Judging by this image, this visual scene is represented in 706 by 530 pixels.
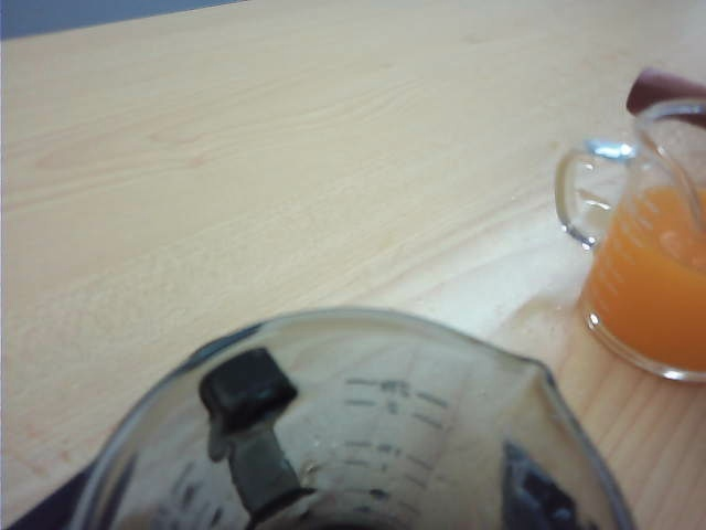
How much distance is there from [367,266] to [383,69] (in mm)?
203

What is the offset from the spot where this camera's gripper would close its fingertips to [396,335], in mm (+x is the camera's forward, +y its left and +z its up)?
(60, -20, 17)

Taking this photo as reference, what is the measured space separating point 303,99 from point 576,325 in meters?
0.200

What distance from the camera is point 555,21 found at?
439mm

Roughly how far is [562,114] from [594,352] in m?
0.182

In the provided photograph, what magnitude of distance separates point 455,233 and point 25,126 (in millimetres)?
218

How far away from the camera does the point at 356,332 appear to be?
0.155 meters

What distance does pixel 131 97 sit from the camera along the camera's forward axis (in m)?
0.282

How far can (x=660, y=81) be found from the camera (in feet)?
0.681

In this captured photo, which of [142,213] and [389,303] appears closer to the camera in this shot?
[389,303]

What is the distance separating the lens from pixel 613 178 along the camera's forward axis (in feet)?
0.770

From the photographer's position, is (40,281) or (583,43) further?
(583,43)

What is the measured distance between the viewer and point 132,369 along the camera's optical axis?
14.1 cm

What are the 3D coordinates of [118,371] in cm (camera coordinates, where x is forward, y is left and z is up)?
(14.0, 6.8, -2.9)

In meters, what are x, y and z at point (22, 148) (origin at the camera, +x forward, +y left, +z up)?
(0.233, 0.158, 0.055)

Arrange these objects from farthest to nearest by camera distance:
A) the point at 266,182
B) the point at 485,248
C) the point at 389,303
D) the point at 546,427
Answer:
the point at 266,182
the point at 485,248
the point at 389,303
the point at 546,427

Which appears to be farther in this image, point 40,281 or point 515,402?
point 40,281

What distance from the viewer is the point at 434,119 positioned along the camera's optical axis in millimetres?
277

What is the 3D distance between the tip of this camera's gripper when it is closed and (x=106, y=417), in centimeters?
6.6

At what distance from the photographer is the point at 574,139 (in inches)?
10.41

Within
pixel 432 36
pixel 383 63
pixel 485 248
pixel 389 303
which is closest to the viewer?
pixel 389 303

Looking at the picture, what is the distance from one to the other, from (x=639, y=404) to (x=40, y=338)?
173mm

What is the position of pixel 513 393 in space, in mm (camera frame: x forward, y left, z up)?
(141, -42, -36)

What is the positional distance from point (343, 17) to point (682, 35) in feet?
0.949

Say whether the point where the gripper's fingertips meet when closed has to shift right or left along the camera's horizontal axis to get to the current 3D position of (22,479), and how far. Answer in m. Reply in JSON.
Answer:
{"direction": "left", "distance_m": 0.069}

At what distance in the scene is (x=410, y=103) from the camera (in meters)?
0.293
